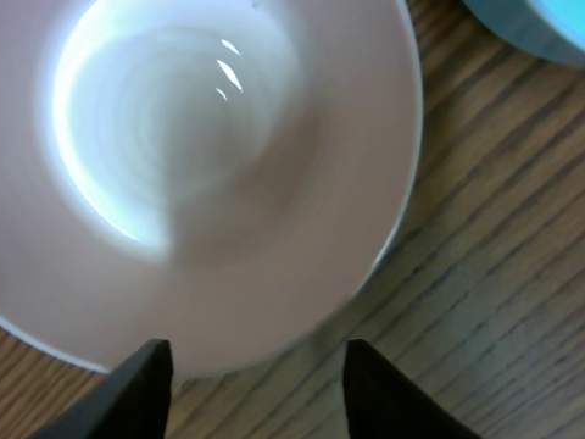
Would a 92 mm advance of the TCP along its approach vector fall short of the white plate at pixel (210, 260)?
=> No
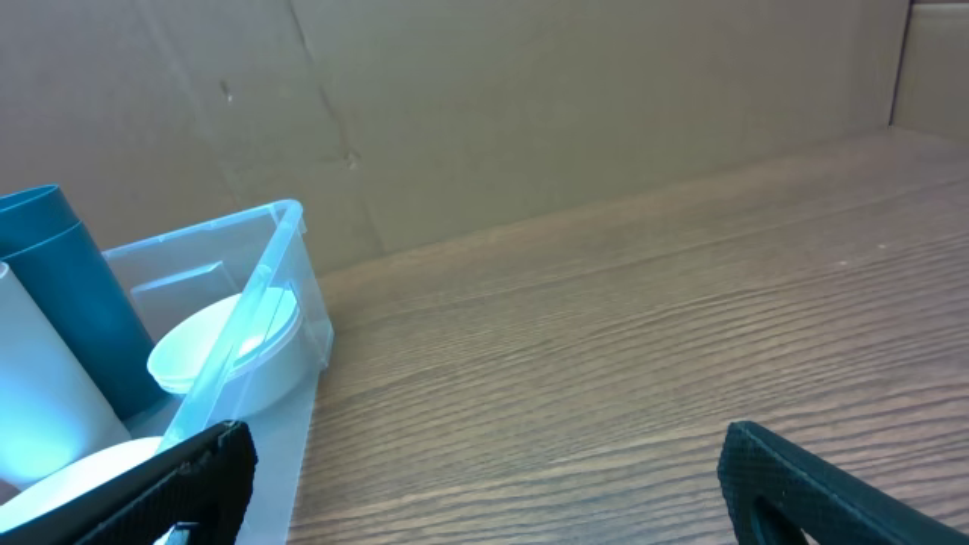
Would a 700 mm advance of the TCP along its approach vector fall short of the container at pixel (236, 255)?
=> No
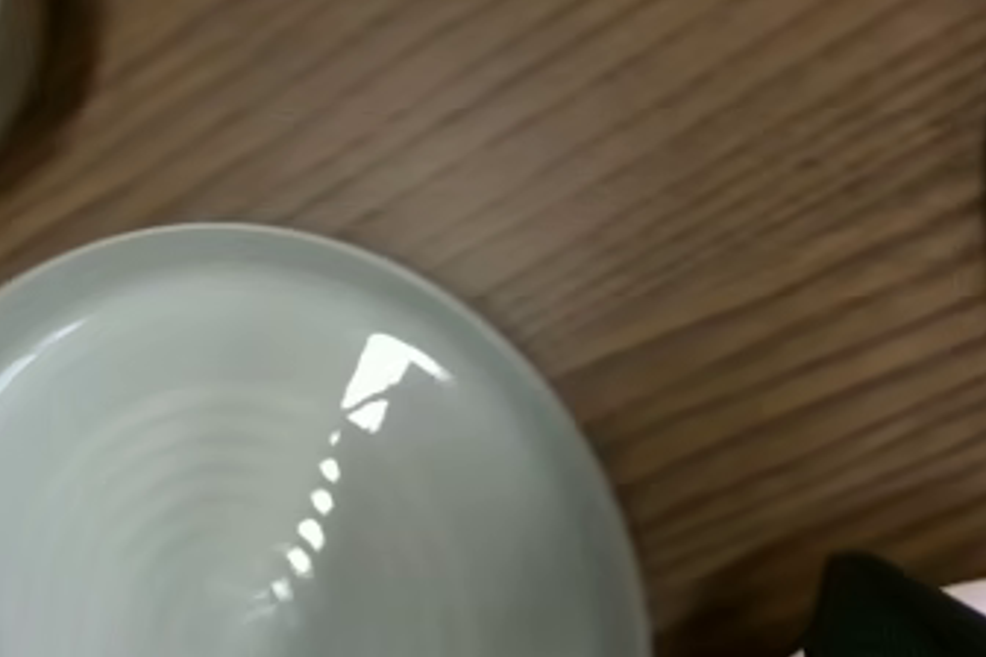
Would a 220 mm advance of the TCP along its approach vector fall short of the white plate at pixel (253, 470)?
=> No
